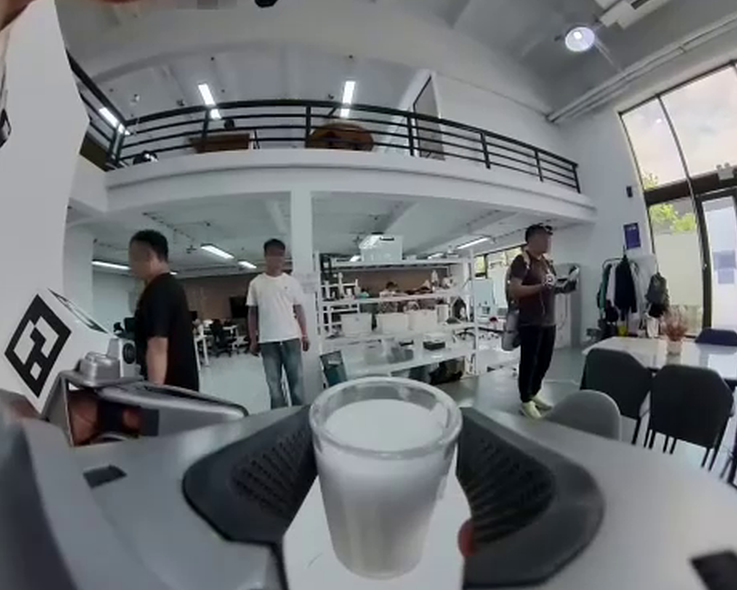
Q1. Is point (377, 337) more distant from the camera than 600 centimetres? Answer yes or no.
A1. No.

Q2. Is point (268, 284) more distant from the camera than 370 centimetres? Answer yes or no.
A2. No.

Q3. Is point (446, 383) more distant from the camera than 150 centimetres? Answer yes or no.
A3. Yes.

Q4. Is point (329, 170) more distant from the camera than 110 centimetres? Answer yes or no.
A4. Yes.

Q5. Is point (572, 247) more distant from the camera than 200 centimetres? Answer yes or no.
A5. Yes.

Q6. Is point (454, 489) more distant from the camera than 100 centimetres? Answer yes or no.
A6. No.

